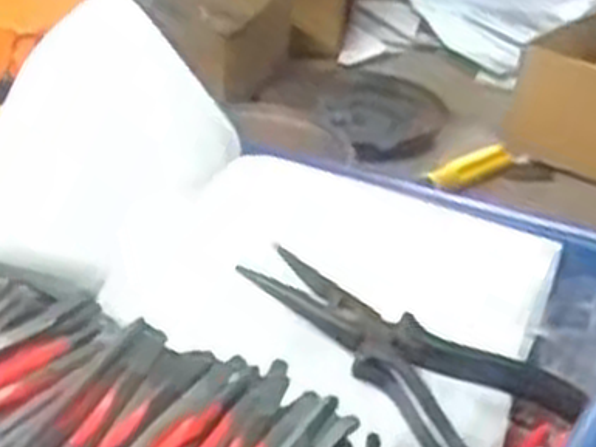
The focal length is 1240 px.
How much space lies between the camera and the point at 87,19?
52.6cm

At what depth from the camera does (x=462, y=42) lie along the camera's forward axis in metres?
0.88

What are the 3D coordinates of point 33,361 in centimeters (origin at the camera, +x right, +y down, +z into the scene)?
(-9.6, 5.0, 44.5)

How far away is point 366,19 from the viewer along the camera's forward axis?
36.61 inches

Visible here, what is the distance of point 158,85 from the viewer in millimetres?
538

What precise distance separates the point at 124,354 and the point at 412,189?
16.3 centimetres

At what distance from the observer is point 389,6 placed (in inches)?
36.11

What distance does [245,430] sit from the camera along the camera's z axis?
414 millimetres

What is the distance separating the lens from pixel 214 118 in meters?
0.55

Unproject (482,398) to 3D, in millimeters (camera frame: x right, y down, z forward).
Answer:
(74, 70, 496)

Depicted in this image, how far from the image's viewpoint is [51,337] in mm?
454

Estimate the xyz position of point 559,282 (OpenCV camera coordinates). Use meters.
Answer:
(0.109, 0.025, 0.519)

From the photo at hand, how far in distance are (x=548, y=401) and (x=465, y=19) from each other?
17.93 inches

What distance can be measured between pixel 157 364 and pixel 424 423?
105 millimetres

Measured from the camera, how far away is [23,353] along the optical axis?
44.5 cm

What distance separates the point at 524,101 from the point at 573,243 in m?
0.20
